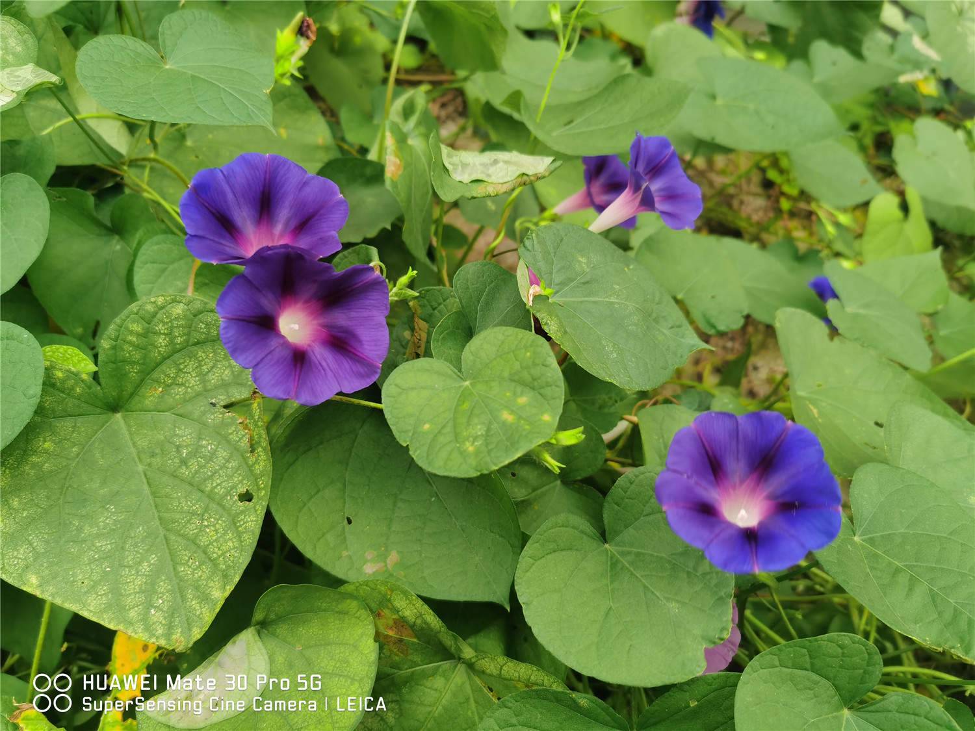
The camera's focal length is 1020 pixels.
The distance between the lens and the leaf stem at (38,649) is 36.2 centimetres.
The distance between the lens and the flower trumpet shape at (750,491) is 32.0 centimetres.
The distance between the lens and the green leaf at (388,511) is 34.9 centimetres.
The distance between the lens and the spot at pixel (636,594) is 32.7 centimetres.
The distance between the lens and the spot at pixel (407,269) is 44.4 centimetres.
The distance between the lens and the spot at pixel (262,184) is 32.2 centimetres.
